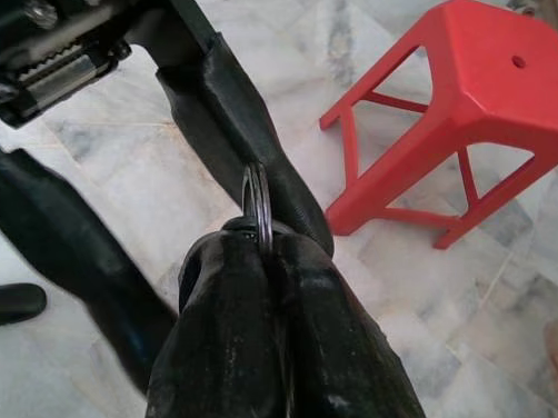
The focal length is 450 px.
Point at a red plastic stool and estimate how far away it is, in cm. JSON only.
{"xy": [506, 79], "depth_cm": 71.9}
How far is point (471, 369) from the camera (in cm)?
96.2
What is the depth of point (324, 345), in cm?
6.0
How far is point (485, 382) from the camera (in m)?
0.96
